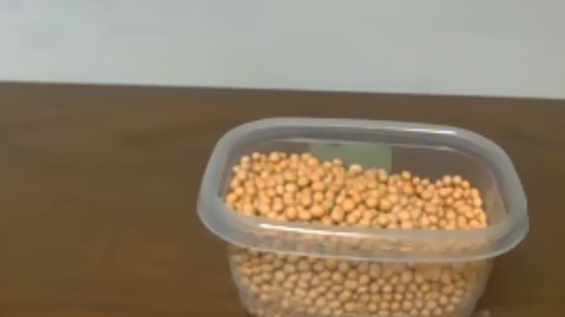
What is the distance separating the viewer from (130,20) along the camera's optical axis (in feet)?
1.974

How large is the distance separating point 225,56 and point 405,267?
0.348 meters

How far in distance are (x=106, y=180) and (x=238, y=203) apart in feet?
0.559

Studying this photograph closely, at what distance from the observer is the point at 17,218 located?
441 millimetres

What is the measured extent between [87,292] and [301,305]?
0.398 feet

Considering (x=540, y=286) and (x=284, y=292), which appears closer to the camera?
(x=284, y=292)

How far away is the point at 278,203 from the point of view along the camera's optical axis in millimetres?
350

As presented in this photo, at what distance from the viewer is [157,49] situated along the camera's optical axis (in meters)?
0.612

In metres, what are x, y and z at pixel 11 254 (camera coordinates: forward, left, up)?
(0.407, 0.155, -0.056)

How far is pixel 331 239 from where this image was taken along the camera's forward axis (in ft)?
0.985

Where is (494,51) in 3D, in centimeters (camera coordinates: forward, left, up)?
(59.6, -18.7, 9.4)

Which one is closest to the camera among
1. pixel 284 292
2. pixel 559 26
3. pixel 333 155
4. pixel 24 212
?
pixel 284 292

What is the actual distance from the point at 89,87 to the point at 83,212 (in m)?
0.206

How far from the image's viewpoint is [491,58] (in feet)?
1.963

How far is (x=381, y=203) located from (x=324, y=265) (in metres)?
0.063

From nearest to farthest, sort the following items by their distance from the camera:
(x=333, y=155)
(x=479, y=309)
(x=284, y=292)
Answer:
1. (x=284, y=292)
2. (x=479, y=309)
3. (x=333, y=155)

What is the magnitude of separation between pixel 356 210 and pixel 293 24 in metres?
0.279

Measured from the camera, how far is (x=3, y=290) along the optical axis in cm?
38.0

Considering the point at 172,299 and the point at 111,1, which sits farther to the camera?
the point at 111,1

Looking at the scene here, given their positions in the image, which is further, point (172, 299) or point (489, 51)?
point (489, 51)

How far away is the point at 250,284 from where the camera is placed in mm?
339

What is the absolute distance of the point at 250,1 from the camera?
1.928ft

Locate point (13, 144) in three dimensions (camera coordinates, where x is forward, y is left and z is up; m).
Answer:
(0.527, 0.197, 0.009)
